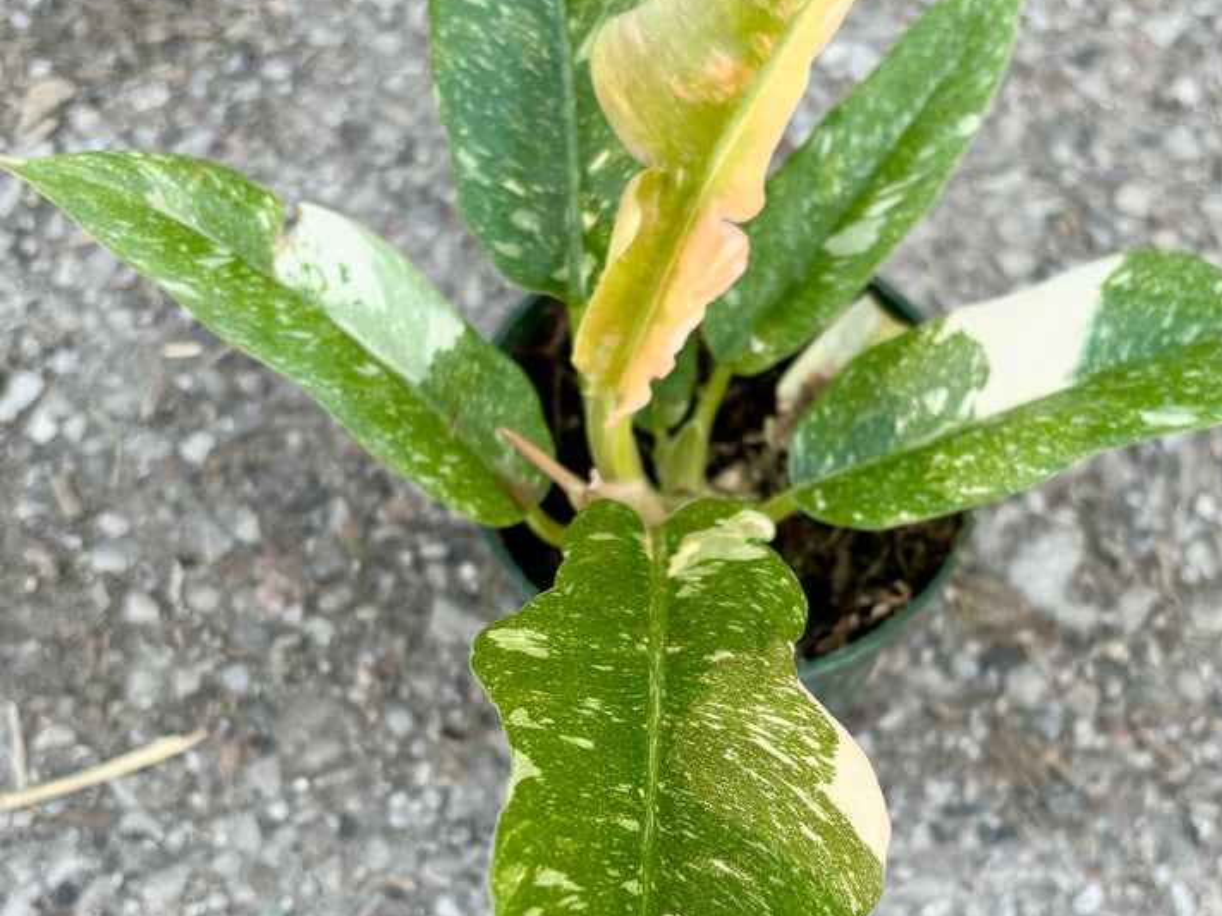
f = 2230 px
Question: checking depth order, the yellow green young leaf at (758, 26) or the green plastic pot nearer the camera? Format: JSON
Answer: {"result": "yellow green young leaf"}

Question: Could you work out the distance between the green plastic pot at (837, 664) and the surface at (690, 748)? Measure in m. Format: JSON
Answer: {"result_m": 0.124}

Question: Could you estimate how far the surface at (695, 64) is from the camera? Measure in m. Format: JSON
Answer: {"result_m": 0.367}

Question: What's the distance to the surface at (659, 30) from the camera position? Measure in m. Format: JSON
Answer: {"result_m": 0.365}

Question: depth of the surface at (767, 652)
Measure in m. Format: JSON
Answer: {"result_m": 0.396}

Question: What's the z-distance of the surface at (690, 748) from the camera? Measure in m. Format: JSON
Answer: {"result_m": 0.377}

